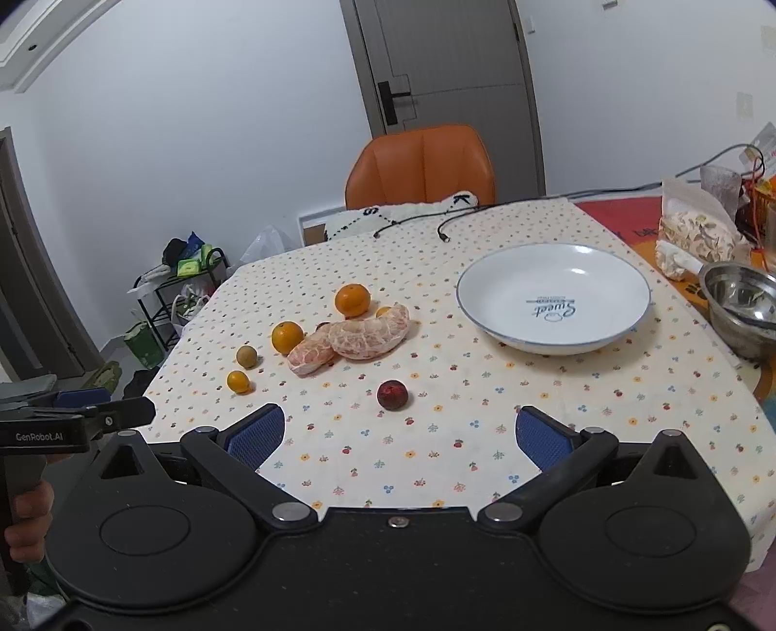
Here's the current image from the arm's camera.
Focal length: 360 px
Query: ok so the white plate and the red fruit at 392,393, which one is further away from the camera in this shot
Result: white plate
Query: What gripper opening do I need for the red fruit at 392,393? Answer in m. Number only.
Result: 0.027
